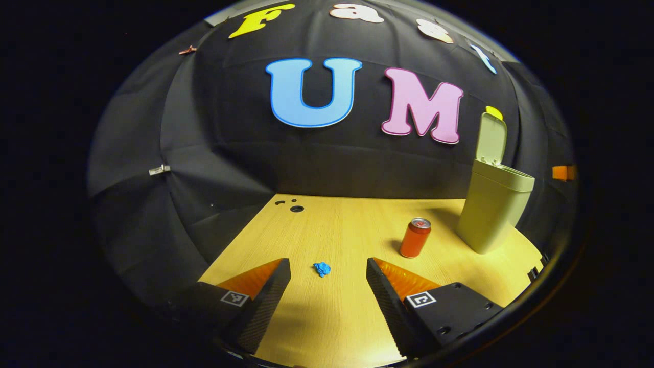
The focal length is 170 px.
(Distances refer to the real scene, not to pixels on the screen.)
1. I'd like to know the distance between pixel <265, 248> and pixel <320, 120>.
485 mm
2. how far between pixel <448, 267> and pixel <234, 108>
910 mm
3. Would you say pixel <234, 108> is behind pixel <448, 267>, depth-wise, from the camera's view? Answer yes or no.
yes
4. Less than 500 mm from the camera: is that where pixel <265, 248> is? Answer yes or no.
yes
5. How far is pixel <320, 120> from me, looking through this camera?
515 mm
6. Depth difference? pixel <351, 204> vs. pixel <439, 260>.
337 mm
